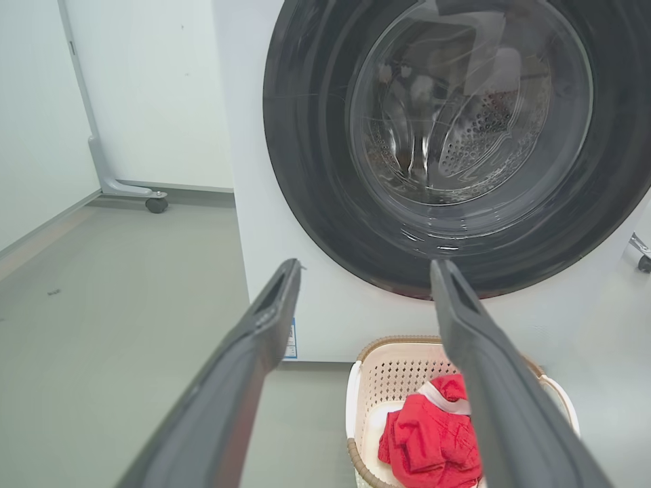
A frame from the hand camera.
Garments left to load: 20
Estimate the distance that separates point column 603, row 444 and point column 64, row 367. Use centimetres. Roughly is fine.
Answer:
103
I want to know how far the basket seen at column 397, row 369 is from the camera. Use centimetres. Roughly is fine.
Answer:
54
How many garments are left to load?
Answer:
There are 20 garments left to load.
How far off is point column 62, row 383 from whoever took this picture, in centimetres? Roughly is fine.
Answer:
65
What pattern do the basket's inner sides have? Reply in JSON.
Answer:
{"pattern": "small holes"}
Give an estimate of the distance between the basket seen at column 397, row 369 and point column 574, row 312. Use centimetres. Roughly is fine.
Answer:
34
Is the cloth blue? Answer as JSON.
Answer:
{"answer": "no"}
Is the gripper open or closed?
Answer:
The gripper is open.
